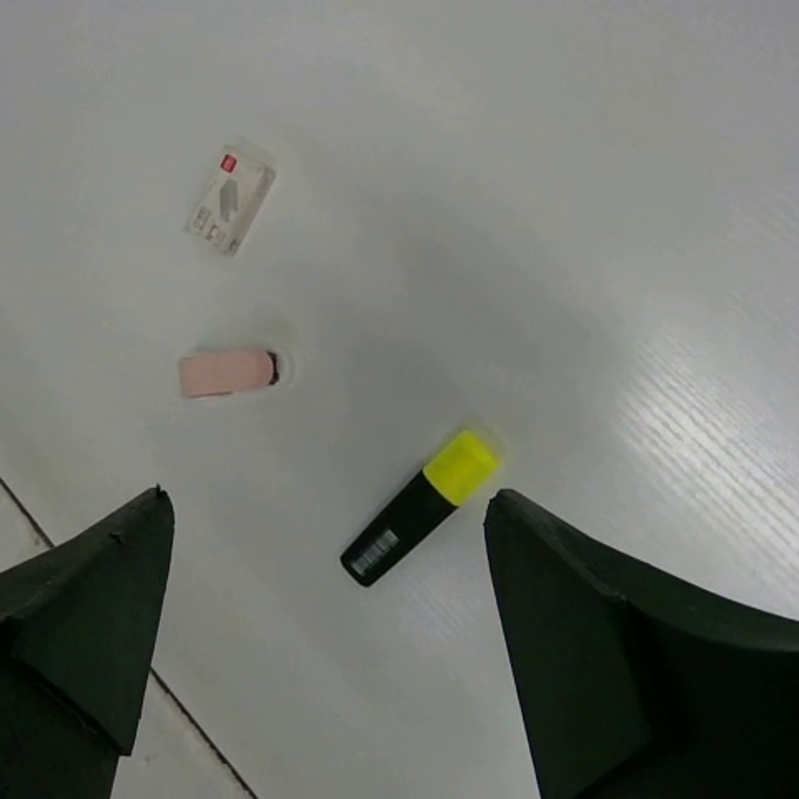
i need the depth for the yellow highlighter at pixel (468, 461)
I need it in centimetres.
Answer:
34 centimetres
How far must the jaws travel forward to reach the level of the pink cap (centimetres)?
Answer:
17 centimetres
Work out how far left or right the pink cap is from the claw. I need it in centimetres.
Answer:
left by 5 centimetres
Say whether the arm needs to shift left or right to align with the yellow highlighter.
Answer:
right
